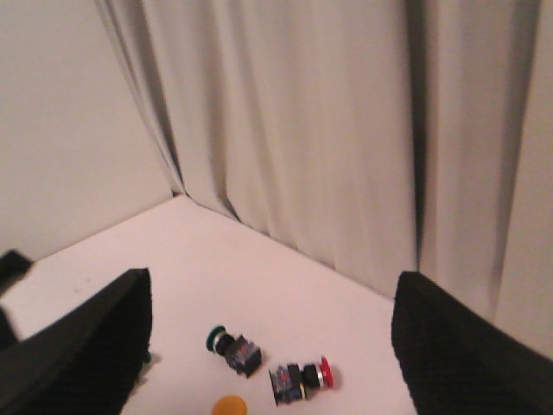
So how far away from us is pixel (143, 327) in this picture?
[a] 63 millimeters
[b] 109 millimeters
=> [b]
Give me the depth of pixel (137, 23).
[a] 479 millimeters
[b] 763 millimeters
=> [b]
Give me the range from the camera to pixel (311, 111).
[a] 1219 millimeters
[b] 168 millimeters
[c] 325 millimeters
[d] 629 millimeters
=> [d]
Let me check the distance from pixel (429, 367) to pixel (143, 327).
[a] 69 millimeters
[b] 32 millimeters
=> [a]
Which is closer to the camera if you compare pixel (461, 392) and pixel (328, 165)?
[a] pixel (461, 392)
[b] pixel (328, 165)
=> [a]
